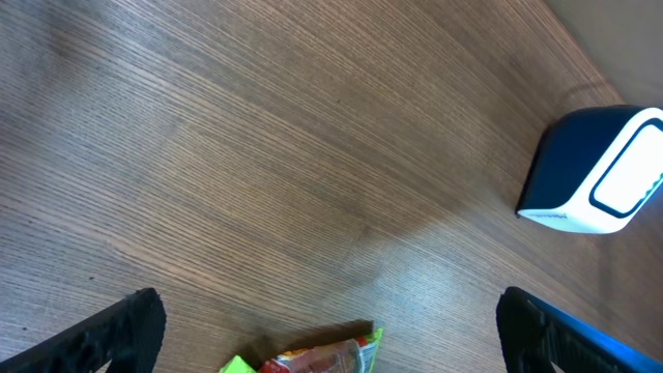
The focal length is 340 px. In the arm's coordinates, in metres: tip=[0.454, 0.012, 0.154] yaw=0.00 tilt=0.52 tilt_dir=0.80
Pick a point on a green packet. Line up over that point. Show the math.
Green packet: at (346, 356)
Where the gripper would land: (247, 213)
Error right in the image ≈ 0.074 m
Error up in the image ≈ -0.119 m
Image right, in the arm's axes = (cos(yaw), sin(yaw)) = (cos(0.00), sin(0.00)) = (1.000, 0.000)
Image up, in the arm's axes = (-sin(yaw), cos(yaw)) = (0.000, 1.000)
Move = error right * image right + error up * image up = 0.074 * (1.000, 0.000) + (-0.119) * (0.000, 1.000) = (0.074, -0.119) m
New position = tip + move = (0.454, 0.012) + (0.074, -0.119) = (0.528, -0.107) m
Distance to move = sqrt(0.074^2 + (-0.119)^2) = 0.140 m
Lined up already (within 0.02 m)? 0.140 >= 0.02, so no
